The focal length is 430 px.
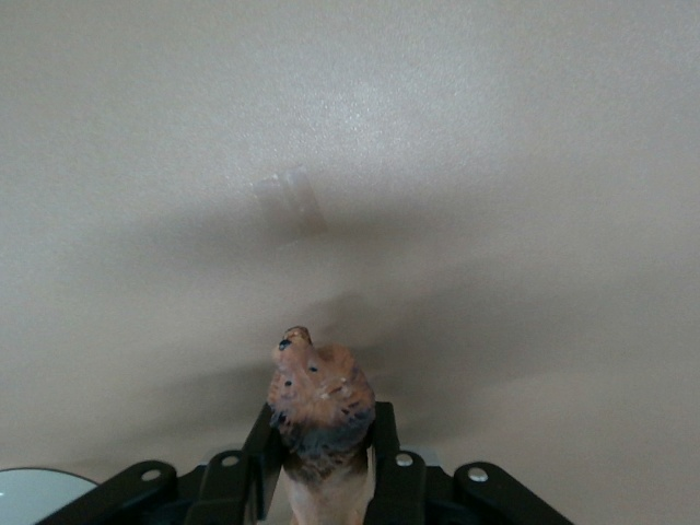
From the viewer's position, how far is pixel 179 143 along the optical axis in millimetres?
172

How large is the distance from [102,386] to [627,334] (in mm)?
244

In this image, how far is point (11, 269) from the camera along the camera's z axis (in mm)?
180

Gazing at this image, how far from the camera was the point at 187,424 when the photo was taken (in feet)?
0.650

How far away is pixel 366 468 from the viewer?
14.5 centimetres

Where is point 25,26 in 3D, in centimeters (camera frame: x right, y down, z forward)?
(-12.5, -9.2, 16.1)

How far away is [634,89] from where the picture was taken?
0.173 metres

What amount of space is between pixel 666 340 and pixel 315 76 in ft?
0.652

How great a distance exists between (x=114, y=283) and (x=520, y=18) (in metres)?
0.201

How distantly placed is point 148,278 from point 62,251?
0.122 ft

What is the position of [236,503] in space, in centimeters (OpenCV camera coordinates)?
(-2.5, 5.1, 9.1)

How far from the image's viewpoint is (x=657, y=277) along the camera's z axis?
0.625 feet

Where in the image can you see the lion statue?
(321, 398)

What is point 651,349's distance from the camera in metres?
0.198

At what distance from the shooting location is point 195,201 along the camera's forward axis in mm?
177

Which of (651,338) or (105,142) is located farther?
(651,338)

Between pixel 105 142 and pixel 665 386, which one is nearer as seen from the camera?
pixel 105 142

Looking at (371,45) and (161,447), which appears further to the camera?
(161,447)
